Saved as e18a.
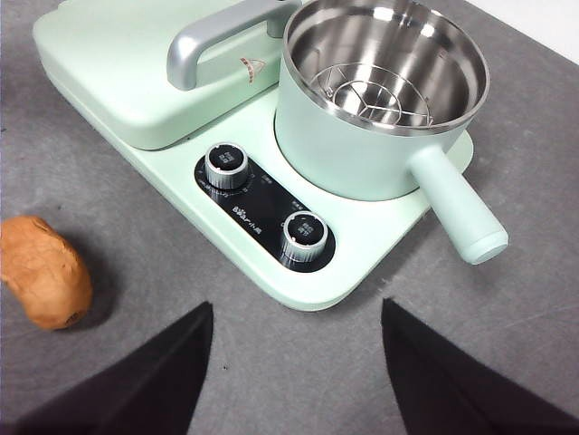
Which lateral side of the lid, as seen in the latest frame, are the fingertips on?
Right

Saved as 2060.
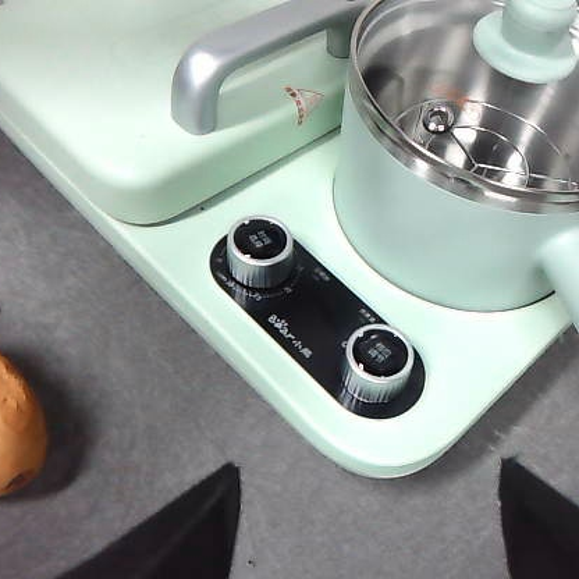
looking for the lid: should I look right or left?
Right

